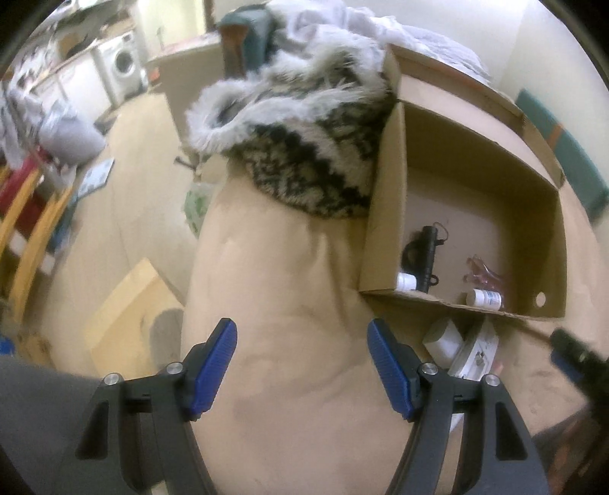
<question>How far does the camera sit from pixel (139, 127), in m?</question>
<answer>In camera coordinates, pixel (139, 127) has a depth of 1.180 meters.</answer>
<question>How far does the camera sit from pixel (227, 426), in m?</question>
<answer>In camera coordinates, pixel (227, 426) has a depth of 0.166 meters.</answer>
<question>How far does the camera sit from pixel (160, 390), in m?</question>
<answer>In camera coordinates, pixel (160, 390) has a depth of 0.057 meters.</answer>
